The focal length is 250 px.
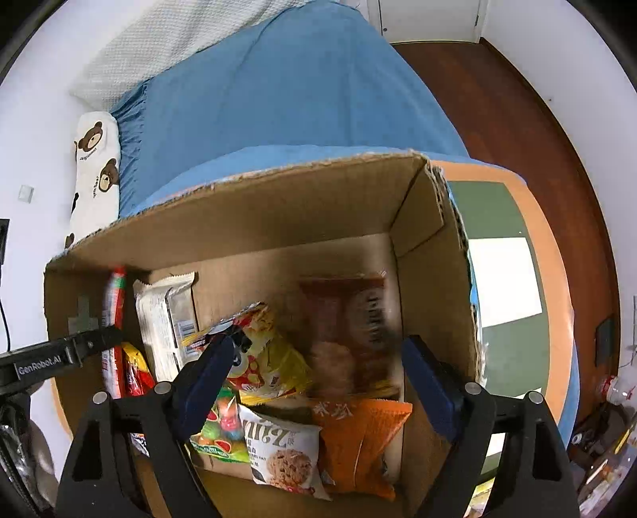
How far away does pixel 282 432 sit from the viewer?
15.5 centimetres

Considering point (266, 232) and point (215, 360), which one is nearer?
point (215, 360)

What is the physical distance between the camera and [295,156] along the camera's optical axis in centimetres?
27.0

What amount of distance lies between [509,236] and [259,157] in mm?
286

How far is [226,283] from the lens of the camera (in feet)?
0.663

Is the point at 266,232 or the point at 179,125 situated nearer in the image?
the point at 266,232

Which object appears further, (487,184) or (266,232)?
(487,184)

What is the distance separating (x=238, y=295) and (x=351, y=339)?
0.326 ft

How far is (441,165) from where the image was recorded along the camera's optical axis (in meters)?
0.223

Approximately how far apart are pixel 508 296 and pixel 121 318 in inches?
13.63

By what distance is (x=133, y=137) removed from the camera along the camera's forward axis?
29.63 inches

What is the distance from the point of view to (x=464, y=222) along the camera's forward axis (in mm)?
188

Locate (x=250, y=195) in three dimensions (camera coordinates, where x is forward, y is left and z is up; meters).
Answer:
(0.105, 0.030, 0.033)

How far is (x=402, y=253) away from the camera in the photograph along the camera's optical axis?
0.155m

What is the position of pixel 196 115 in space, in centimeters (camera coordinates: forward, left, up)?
(67.4, 42.6, 53.8)

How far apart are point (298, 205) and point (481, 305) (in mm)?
162

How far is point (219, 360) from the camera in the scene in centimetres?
9.3
